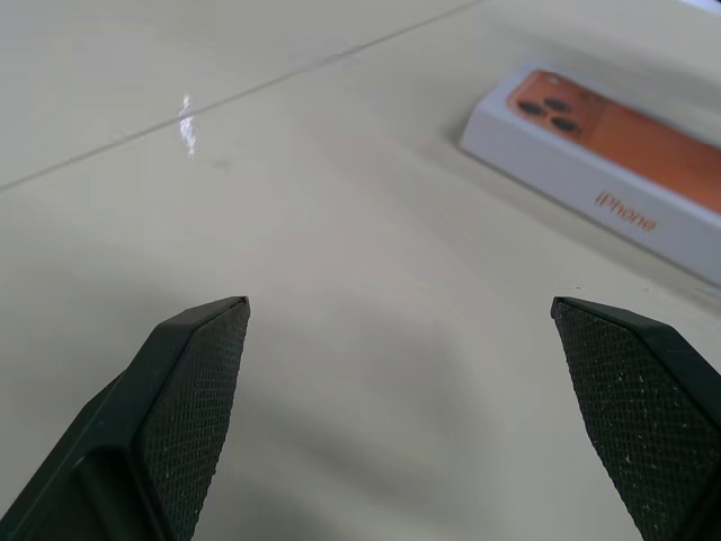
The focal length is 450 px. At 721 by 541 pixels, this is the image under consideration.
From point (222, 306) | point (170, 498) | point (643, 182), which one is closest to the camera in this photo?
point (170, 498)

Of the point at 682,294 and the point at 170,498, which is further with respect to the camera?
the point at 682,294

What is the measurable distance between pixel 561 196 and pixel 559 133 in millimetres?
32

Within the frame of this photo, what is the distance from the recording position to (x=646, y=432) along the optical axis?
0.229ft

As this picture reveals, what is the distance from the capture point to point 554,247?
22.4 centimetres

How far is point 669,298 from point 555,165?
8.6 centimetres

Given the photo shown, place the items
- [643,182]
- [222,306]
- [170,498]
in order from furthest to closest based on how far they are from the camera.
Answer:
1. [643,182]
2. [222,306]
3. [170,498]

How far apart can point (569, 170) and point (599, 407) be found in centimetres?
16.9

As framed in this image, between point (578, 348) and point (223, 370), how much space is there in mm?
72

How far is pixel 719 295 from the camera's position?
22.3 centimetres

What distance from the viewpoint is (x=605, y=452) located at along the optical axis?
0.265ft

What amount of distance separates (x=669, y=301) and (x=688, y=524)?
18.6cm

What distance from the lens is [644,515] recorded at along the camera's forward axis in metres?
0.070

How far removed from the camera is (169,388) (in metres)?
0.063

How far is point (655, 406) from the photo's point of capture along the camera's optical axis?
6.8 cm

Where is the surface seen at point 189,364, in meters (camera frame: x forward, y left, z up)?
(0.070, 0.027, -0.015)

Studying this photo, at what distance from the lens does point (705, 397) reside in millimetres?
61

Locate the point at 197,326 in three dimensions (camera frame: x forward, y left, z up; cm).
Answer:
(7.6, 2.8, -0.9)

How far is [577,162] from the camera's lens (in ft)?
0.715

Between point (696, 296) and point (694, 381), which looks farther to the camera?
point (696, 296)

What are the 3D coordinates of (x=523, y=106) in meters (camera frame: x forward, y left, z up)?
(0.237, -0.087, 0.089)

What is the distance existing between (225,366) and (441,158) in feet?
0.652

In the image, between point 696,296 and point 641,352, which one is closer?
point 641,352
